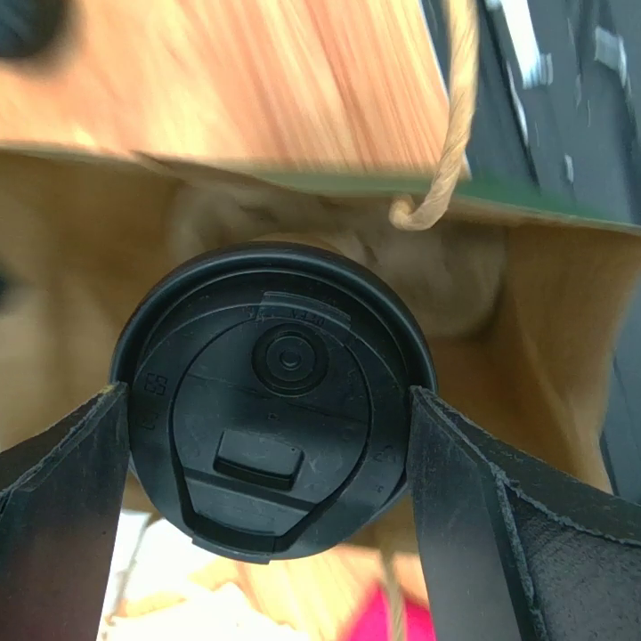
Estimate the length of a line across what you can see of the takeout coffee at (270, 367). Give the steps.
Physical size ≈ 8.3 cm
Edges: (241, 244), (315, 553)
Size in the image = √((315 − 241)² + (553 − 244)²) = 318 px
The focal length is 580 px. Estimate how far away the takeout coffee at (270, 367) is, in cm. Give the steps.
Depth = focal length × physical size ÷ size in the image = 580 × 8.3 ÷ 318 = 15.1 cm
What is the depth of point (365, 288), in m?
0.137
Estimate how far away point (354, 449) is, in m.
0.144
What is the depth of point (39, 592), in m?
0.085
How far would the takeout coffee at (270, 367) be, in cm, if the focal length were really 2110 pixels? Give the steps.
Depth = focal length × physical size ÷ size in the image = 2110 × 8.3 ÷ 318 = 55.1 cm
